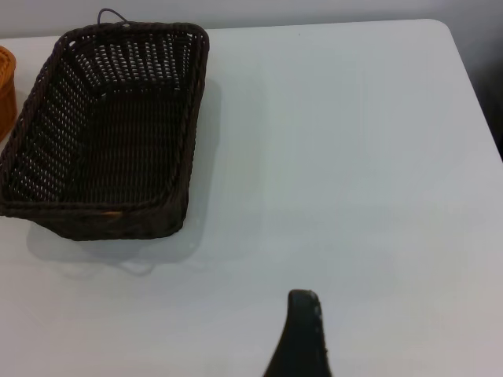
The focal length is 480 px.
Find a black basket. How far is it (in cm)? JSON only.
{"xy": [106, 133], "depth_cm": 62.0}
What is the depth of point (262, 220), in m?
0.54
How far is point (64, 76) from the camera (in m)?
0.60
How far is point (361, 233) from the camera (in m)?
0.53
